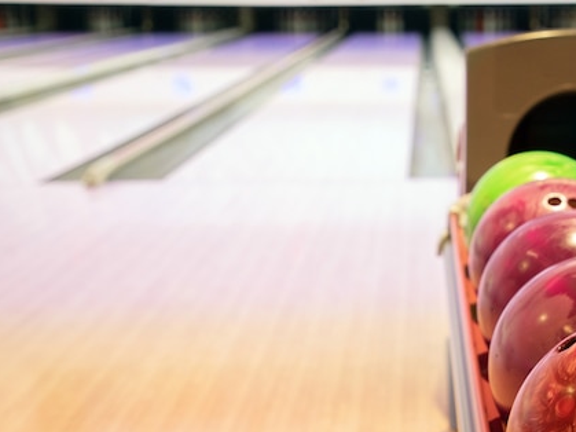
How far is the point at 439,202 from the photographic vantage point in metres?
2.83

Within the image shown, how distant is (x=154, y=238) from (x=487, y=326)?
1.49m

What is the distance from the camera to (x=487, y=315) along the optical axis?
1244mm

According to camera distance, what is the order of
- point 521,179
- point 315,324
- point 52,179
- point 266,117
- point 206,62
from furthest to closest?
point 206,62 → point 266,117 → point 52,179 → point 315,324 → point 521,179

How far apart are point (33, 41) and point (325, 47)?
8.03ft

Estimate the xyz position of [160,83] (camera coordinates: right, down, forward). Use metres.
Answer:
(-0.74, -0.77, 5.60)

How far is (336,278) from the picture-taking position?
87.9 inches

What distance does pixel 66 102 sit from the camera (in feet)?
16.5

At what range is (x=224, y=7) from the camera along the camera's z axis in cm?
883

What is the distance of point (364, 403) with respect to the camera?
5.27 feet

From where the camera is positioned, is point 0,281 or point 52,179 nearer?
point 0,281

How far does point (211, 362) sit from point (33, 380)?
0.32 m

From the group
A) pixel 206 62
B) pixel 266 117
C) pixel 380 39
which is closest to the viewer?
pixel 266 117

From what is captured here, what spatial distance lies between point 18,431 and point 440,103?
3.40m

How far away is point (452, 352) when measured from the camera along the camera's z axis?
1535mm

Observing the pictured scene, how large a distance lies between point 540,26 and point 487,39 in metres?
0.82

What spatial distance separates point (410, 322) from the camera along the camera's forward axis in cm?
196

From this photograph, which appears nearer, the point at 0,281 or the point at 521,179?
the point at 521,179

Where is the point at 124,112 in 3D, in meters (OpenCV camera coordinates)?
(-0.79, -0.50, 4.66)

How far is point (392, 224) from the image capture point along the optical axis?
262 centimetres

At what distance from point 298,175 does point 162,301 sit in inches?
48.5

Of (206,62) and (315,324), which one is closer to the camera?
(315,324)

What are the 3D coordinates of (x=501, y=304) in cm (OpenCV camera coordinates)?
(27, 11, 121)
